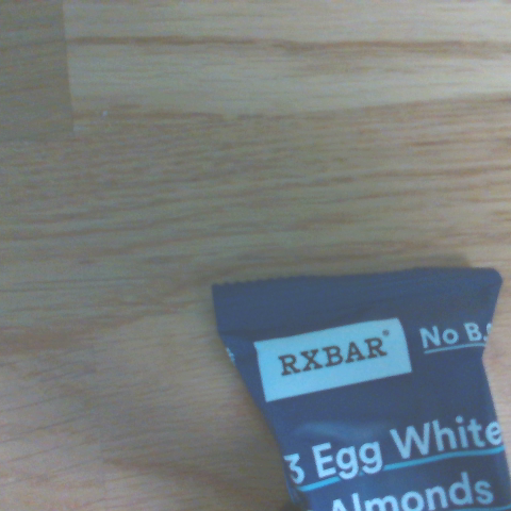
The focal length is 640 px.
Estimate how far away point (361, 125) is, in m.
0.162
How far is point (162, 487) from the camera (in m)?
0.152
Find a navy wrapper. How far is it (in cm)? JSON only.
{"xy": [384, 395], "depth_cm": 14.2}
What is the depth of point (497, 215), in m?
0.161
